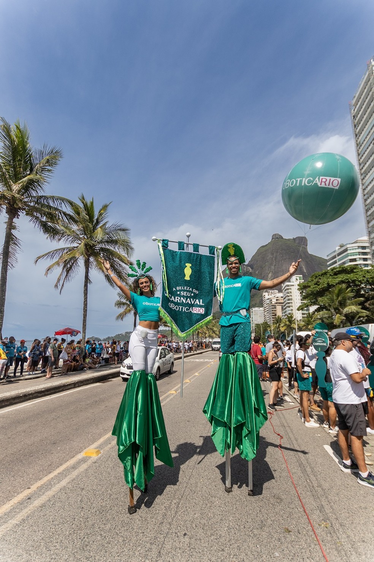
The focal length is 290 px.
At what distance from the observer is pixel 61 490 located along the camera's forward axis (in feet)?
10.1

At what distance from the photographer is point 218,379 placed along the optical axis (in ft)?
11.0

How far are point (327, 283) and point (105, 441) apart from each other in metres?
41.6

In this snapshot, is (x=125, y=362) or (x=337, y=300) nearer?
(x=125, y=362)

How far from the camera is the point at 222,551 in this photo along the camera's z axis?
217 cm

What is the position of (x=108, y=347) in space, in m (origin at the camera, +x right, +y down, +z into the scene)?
(-6.14, 5.16, 22.75)

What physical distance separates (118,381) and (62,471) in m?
9.27

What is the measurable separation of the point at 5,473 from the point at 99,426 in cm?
217

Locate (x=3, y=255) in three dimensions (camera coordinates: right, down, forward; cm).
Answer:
(-789, -111, 1255)

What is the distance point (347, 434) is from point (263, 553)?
2.37m

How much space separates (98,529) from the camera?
2418 mm

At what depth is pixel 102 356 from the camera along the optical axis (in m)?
20.7

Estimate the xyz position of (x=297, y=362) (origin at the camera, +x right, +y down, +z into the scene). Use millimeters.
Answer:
(2436, 1790, 6418)

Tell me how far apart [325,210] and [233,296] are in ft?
11.7

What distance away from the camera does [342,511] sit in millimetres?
2770

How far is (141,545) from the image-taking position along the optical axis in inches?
87.4

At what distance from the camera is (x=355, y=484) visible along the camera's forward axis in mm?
3402

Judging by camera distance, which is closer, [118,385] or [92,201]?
[118,385]

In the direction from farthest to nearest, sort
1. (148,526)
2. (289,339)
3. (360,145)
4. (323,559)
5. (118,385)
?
(360,145) > (289,339) > (118,385) > (148,526) > (323,559)

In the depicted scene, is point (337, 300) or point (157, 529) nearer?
point (157, 529)

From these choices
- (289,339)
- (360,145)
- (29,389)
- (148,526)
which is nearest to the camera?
(148,526)

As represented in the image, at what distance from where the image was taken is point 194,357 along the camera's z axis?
103 feet

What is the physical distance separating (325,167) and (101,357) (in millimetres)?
19021
